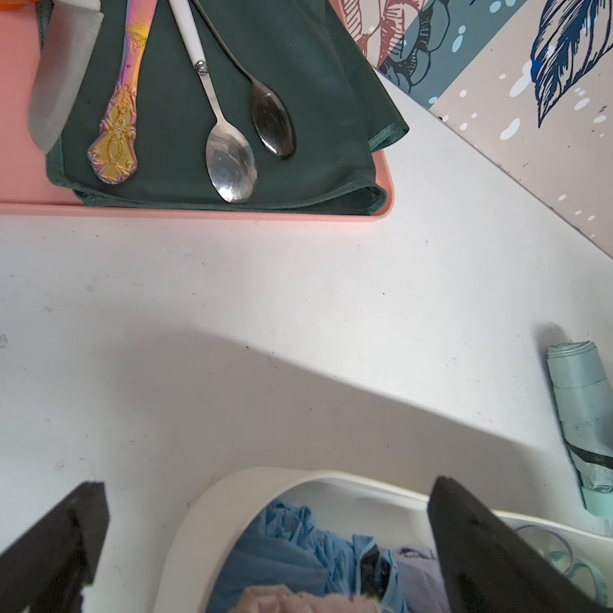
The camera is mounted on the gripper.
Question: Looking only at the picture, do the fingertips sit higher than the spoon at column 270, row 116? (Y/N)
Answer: N

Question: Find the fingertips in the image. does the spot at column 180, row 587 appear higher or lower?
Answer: lower

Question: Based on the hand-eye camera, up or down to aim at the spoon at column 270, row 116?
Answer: up

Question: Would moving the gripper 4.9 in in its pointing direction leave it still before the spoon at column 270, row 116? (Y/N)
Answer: Y

